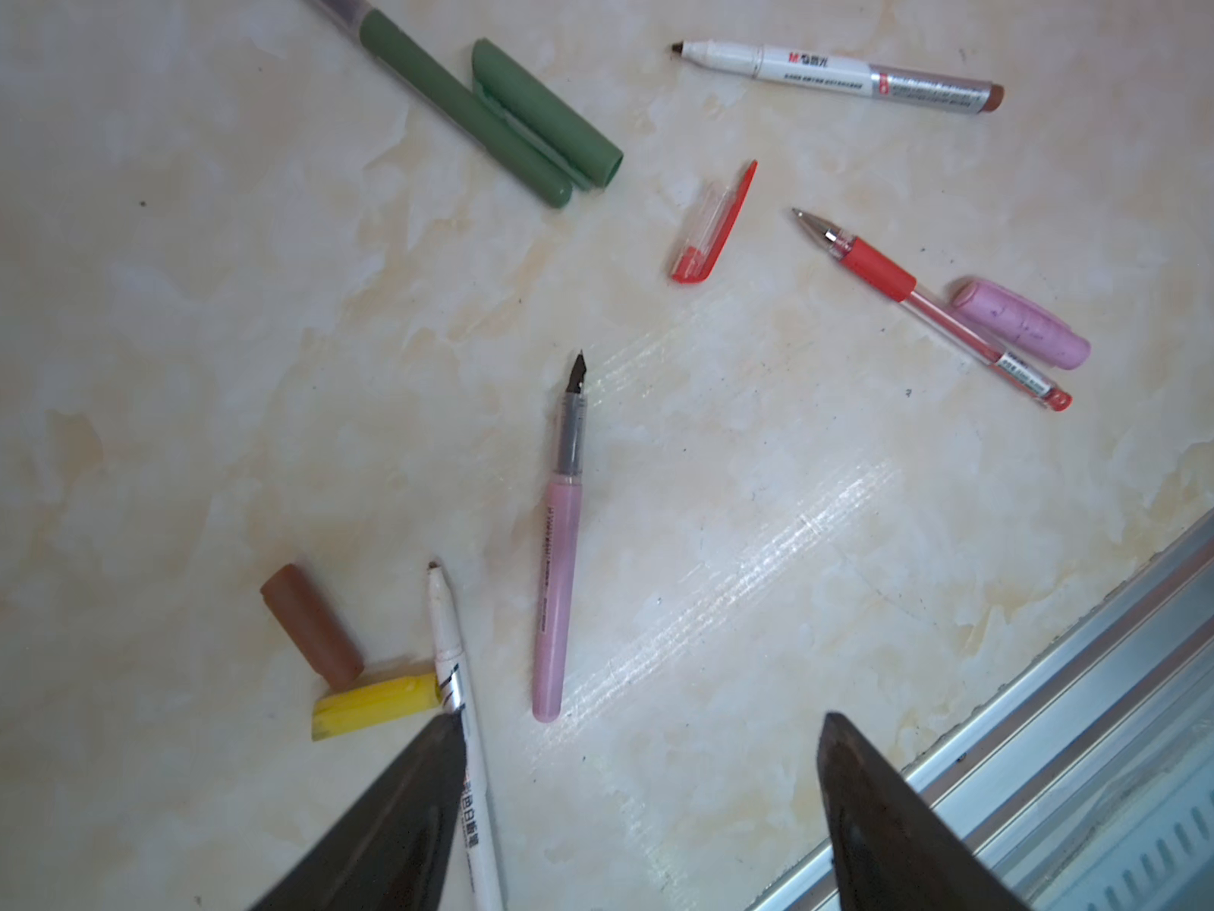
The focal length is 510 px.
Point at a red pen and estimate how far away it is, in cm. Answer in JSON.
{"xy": [850, 251], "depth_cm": 19.4}
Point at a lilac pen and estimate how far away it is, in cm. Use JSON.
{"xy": [562, 514], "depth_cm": 18.2}
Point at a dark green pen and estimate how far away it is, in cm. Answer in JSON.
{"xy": [420, 70], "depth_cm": 16.7}
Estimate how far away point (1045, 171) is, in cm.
21.6
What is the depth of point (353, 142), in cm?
17.3
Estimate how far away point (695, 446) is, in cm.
19.5
